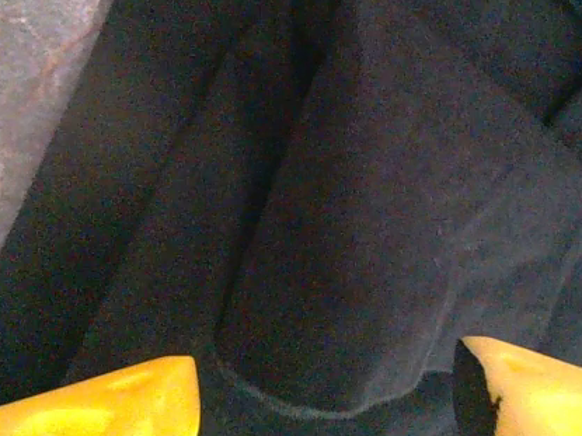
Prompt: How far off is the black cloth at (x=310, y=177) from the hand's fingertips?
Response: I'd put it at 1.4 in.

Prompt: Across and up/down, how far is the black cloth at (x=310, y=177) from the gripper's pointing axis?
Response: Go 0.1 in to the left and 0.9 in up.

